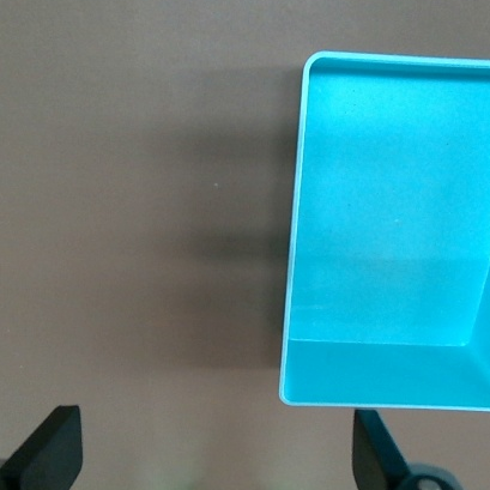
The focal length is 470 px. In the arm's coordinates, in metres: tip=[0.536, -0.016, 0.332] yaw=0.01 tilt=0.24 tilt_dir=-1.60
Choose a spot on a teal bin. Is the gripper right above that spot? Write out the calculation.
Teal bin: at (447, 171)
Going straight down, the gripper lands at: (241, 196)
Error right in the picture: about 0.207 m
Error up in the picture: about 0.025 m
Picture right, in the arm's axes = (cos(yaw), sin(yaw)) = (cos(0.01), sin(0.01)) = (1.000, 0.010)
Picture up, in the arm's axes = (-sin(yaw), cos(yaw)) = (-0.010, 1.000)
Move = error right * picture right + error up * picture up = 0.207 * (1.000, 0.010) + 0.025 * (-0.010, 1.000) = (0.207, 0.027) m
Goal = tip + move = (0.536, -0.016) + (0.207, 0.027) = (0.743, 0.011) m
Distance to move = sqrt(0.207^2 + 0.027^2) = 0.209 m
Lined up (within 0.02 m)? 0.209 >= 0.02, so no
